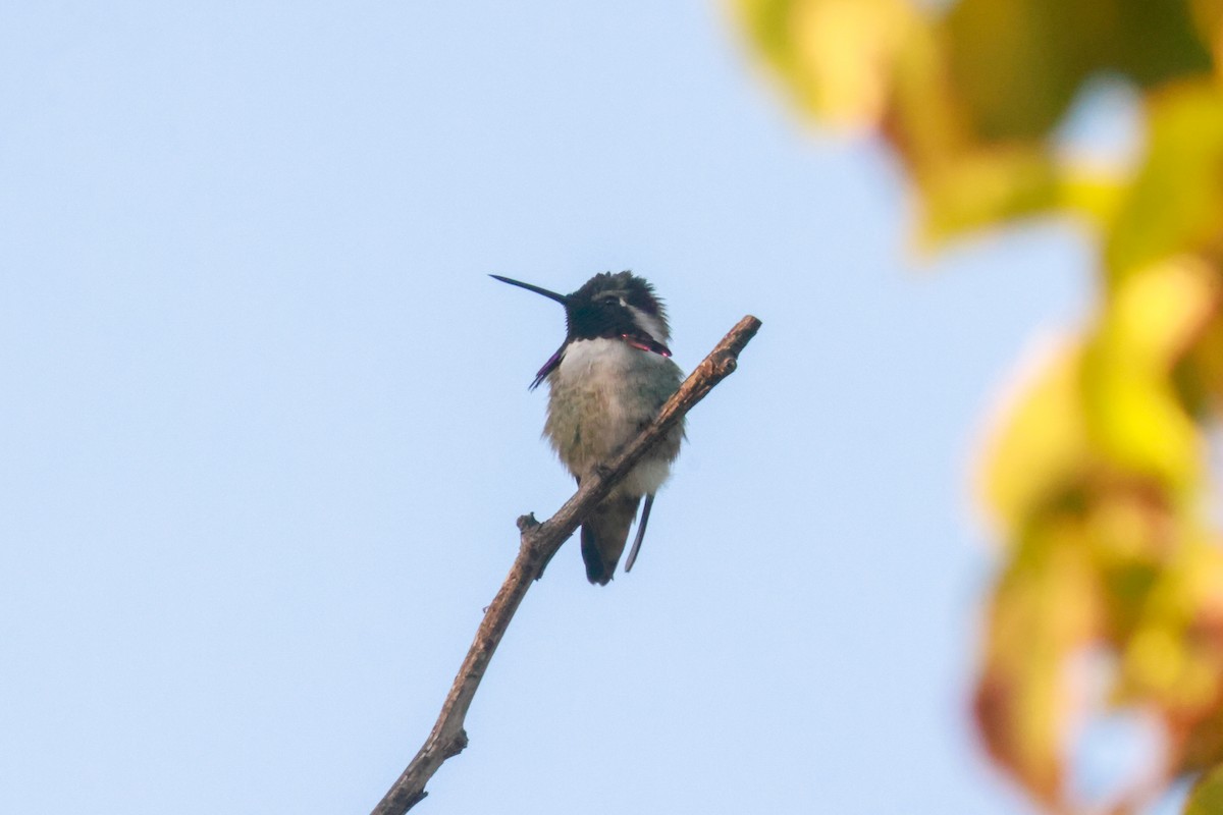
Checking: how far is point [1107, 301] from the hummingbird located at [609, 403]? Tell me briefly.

The distance from point [1107, 301] to the hummingbird located at [609, 403] is 27cm.

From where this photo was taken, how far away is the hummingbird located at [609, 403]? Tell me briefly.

From where the picture was taken, the hummingbird located at [609, 403] is about 45cm away.

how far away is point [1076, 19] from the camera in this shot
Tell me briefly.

Point [1076, 19] appears at a camera distance of 19cm.

